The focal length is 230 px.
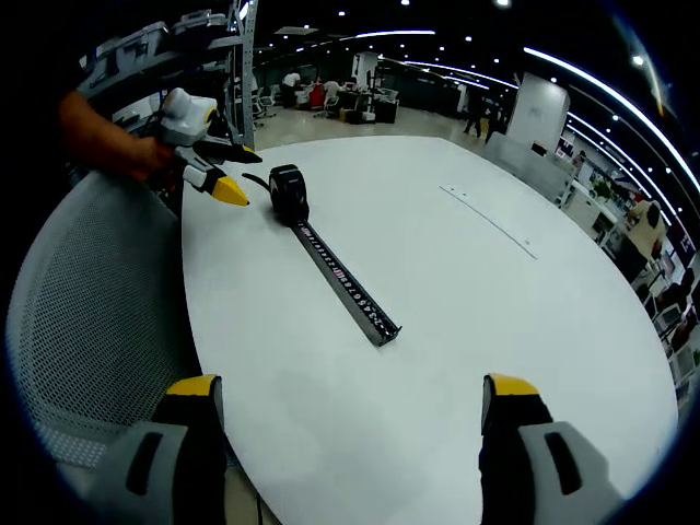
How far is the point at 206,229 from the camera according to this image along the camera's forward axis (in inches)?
13.38

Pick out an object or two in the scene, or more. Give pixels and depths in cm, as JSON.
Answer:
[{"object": "blade", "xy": [345, 282], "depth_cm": 27.7}, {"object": "power strip", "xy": [486, 220], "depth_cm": 45.2}, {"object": "case", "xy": [287, 188], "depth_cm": 32.3}]

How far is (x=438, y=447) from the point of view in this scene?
0.160 meters

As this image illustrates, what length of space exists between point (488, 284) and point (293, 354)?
0.292 metres

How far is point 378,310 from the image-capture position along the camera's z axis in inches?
9.81

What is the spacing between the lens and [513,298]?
30.0 cm

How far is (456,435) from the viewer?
16.8cm

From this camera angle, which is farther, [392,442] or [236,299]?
[236,299]

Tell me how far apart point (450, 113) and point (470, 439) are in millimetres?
6859

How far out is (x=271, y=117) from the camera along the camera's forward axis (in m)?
4.011

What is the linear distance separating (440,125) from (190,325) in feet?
19.405

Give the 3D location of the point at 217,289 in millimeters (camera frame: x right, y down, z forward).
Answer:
(-176, 25, 260)

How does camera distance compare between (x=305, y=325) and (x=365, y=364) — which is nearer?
(x=365, y=364)

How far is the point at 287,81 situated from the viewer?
162.04 inches

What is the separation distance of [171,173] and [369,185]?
0.393 m

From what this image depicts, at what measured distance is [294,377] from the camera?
0.661 feet

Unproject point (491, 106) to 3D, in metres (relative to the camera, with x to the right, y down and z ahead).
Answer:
(3.359, -3.984, 3.802)

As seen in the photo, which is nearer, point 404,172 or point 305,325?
point 305,325
